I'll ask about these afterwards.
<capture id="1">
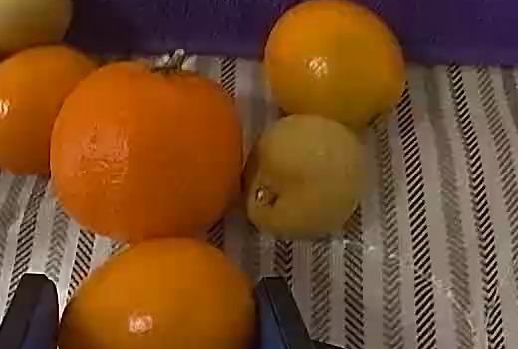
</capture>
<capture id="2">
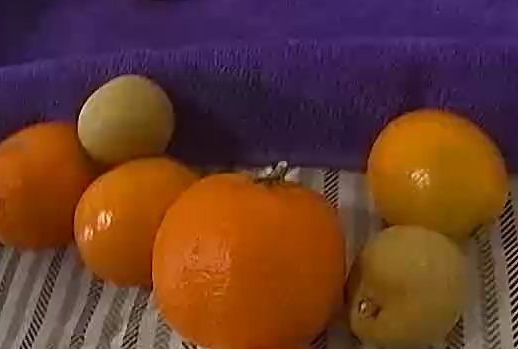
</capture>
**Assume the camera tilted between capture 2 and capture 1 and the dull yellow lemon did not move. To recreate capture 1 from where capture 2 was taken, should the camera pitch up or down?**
down

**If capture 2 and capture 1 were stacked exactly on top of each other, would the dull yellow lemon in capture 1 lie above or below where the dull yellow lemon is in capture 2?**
above

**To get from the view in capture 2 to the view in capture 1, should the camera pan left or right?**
right

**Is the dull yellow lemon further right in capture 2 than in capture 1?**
yes

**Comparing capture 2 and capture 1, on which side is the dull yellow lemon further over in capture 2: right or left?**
right

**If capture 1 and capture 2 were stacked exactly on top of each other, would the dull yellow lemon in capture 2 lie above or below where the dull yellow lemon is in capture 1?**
below

